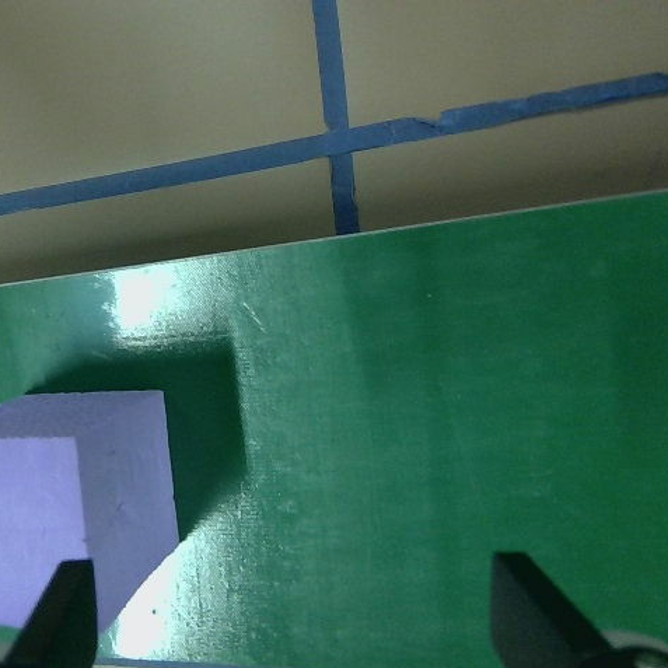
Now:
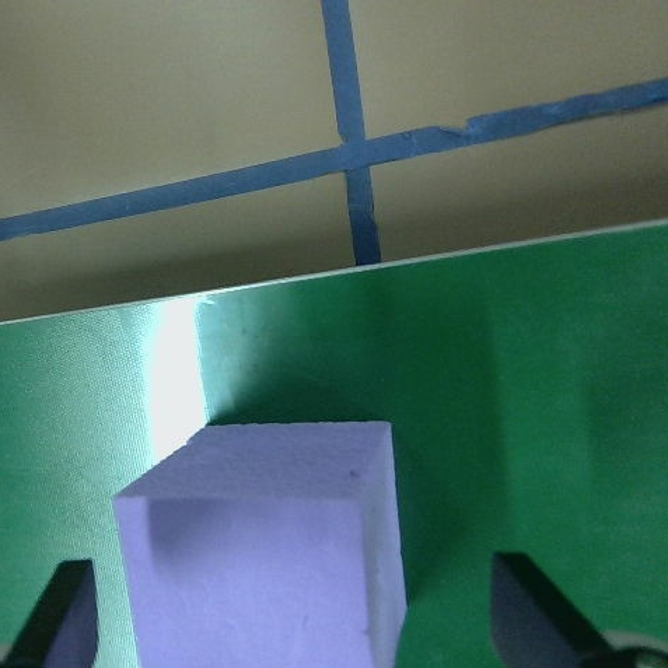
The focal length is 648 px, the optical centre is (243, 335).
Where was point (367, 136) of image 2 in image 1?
[350, 125]
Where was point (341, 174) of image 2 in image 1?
[325, 159]
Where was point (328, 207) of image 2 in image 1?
[313, 189]
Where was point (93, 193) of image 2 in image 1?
[93, 172]
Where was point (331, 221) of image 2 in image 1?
[314, 202]
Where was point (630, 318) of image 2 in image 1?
[576, 282]
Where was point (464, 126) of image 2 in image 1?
[438, 118]
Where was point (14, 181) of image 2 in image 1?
[18, 159]
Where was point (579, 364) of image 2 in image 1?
[531, 323]
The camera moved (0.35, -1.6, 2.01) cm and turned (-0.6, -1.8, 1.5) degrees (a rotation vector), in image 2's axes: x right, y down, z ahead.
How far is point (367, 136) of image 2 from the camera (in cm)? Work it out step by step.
Same point in image 1: (350, 125)
Lens distortion: small
Without the rotation = (350, 125) rotated by (0.6, 1.8, -1.5) degrees = (366, 113)
Disparity in y = 113 - 136 = -23 px
Pixels from centre = 113 - 335 = -222 px
Depth = (focal length * move down - pixels from centre * move ahead) / disparity = (648 * (-1.6) - (-222) * 2.01) / (-23) = (-1036.8 - (-446.22)) / (-23) = -590.58 / (-23) = 25.7 cm
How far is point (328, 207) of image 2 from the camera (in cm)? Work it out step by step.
Same point in image 1: (313, 189)
Lens distortion: small
Without the rotation = (313, 189) rotated by (0.6, 1.8, -1.5) degrees = (330, 179)
Disparity in y = 179 - 207 = -28 px
Pixels from centre = 179 - 335 = -156 px
Depth = (focal length * move down - pixels from centre * move ahead) / disparity = (648 * (-1.6) - (-156) * 2.01) / (-28) = (-1036.8 - (-313.56)) / (-28) = -723.24 / (-28) = 25.8 cm
